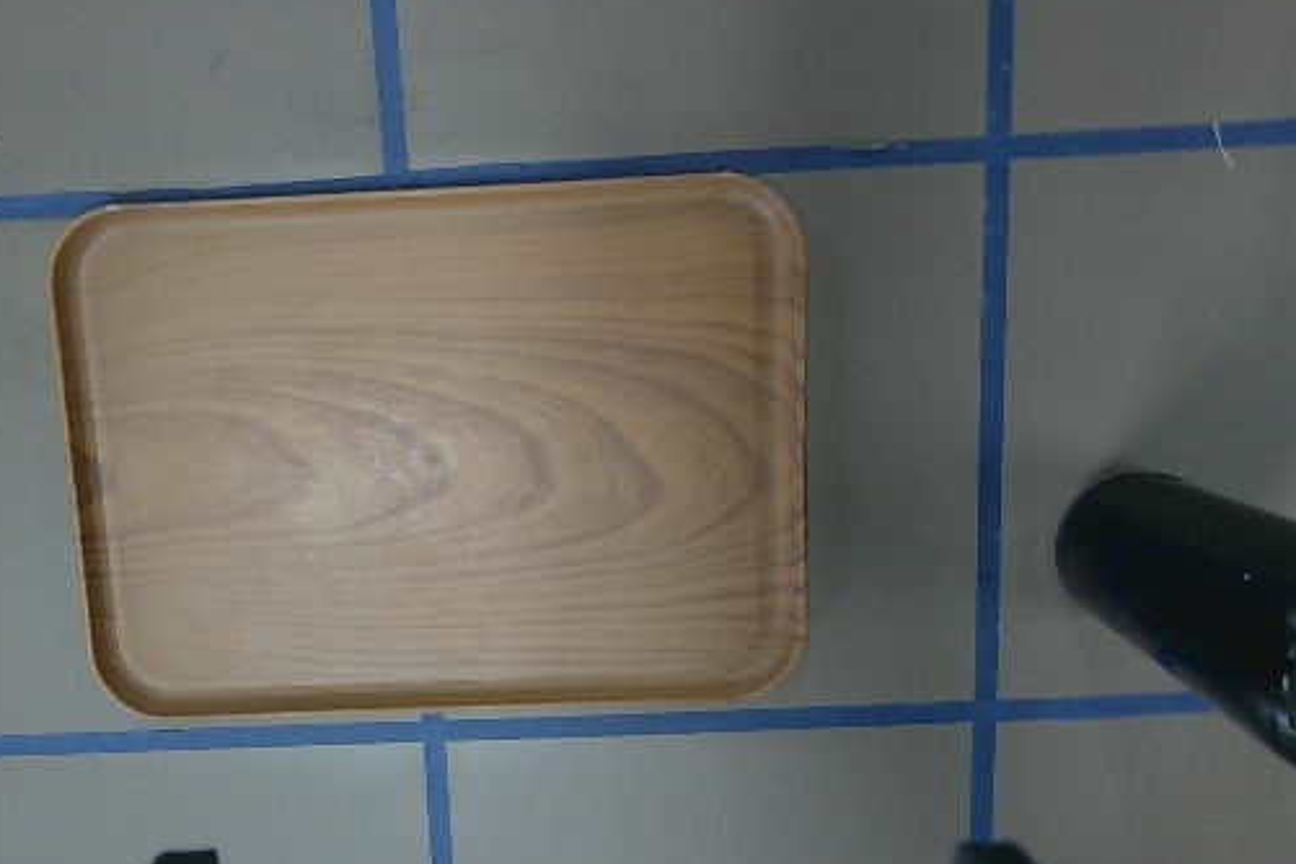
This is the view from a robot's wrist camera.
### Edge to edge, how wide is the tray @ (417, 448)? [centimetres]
Best guess: 31.0 centimetres.

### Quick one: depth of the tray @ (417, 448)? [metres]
Its depth is about 0.514 metres.

